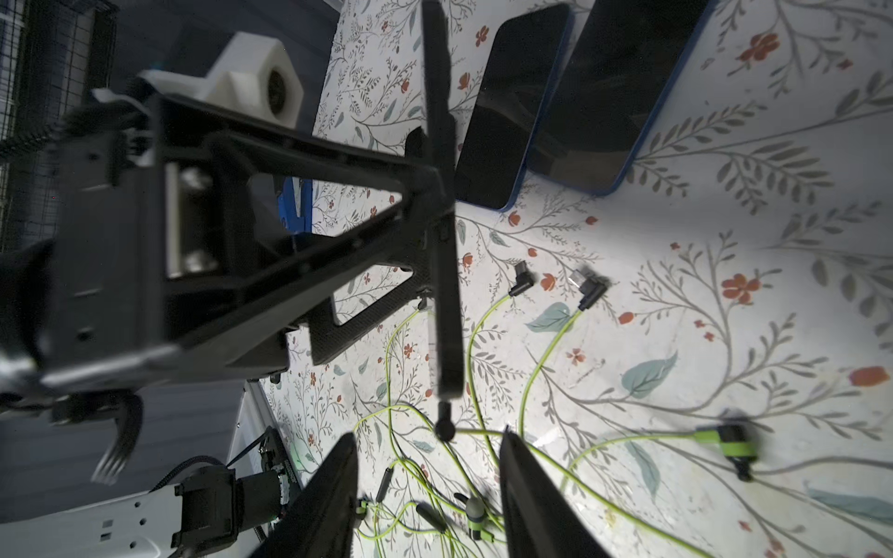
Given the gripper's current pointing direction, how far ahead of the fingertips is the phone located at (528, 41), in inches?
approximately 9.3 in

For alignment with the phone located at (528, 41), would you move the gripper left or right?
right

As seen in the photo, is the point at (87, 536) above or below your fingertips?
below

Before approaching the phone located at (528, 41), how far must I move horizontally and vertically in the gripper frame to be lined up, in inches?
right by 2.9 in and up by 5.2 in

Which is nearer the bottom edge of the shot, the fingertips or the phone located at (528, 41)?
the fingertips

